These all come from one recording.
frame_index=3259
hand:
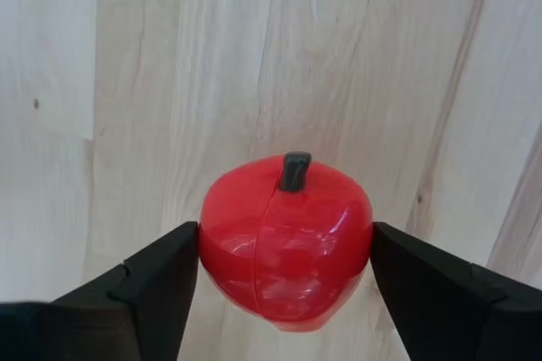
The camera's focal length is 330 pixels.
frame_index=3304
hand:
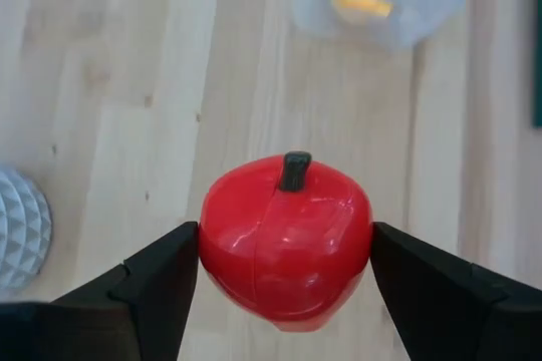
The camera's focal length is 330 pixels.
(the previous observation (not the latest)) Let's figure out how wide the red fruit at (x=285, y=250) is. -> The red fruit at (x=285, y=250) measures 5.2 centimetres across.
